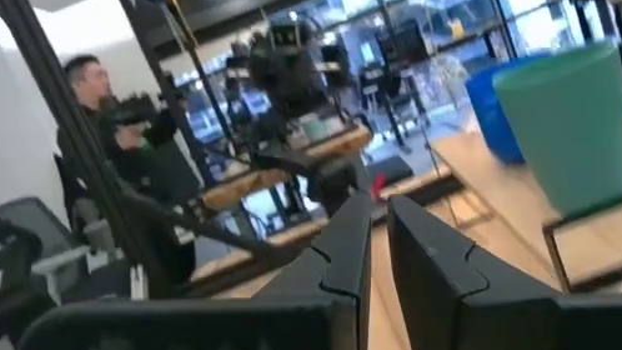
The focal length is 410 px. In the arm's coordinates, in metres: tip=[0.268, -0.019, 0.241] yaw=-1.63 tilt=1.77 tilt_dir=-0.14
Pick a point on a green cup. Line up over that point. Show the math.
Green cup: pixel (570, 124)
Where the gripper would land: below the picture
Error right in the picture ≈ 0.119 m
Error up in the picture ≈ 0.137 m
Picture right, in the arm's axes = (cos(yaw), sin(yaw)) = (cos(-1.63), sin(-1.63)) = (-0.059, -0.998)
Picture up, in the arm's axes = (-sin(yaw), cos(yaw)) = (0.998, -0.059)
Move = error right × picture right + error up × picture up = 0.119 × (-0.059, -0.998) + 0.137 × (0.998, -0.059) = (0.130, -0.127) m
Target = tip + move = (0.268, -0.019) + (0.130, -0.127) = (0.398, -0.146) m
Distance to move = √(0.130² + (-0.127)²) = 0.182 m
Already lined up (within 0.02 m)? 0.182 ≥ 0.02, so no
